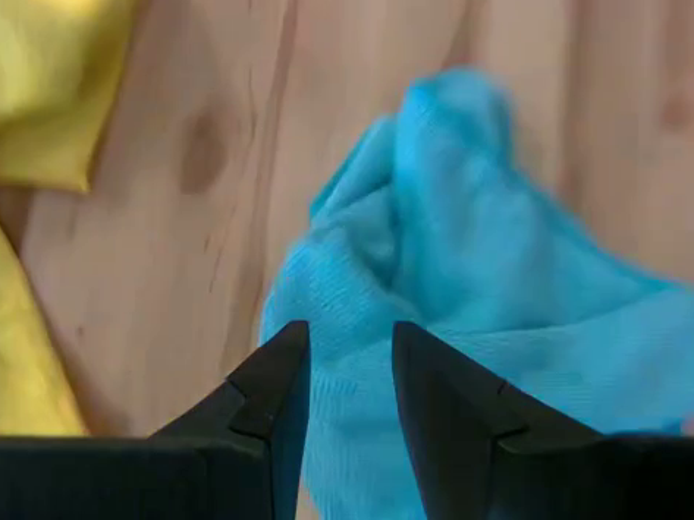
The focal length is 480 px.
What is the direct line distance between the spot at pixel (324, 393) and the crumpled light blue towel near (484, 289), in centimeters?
7.1 centimeters.
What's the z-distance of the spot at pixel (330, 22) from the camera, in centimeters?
21.9 centimeters.
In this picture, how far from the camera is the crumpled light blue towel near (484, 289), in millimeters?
177 millimeters.
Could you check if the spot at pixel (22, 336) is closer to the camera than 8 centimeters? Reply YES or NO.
NO.
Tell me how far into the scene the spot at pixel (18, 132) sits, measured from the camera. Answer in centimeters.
17.5 centimeters.
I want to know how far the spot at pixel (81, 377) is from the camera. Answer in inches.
7.1 inches.
